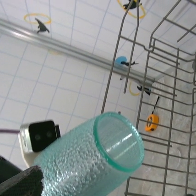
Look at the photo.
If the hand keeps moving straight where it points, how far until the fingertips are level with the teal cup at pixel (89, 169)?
29 millimeters
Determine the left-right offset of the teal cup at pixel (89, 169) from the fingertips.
left: 27 millimeters
